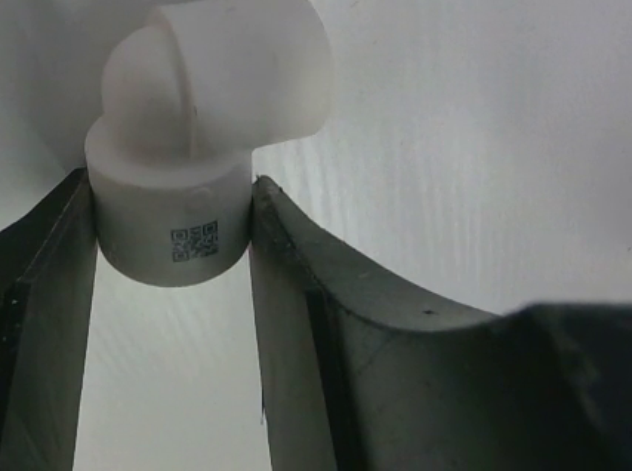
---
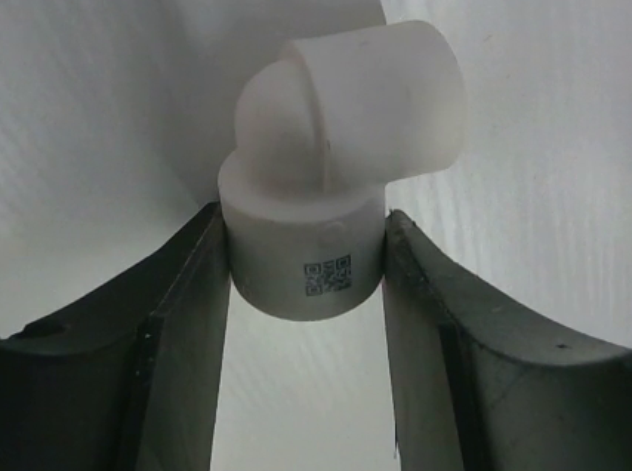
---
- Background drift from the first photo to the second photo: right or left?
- right
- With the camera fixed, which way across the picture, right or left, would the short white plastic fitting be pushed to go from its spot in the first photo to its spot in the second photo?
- right
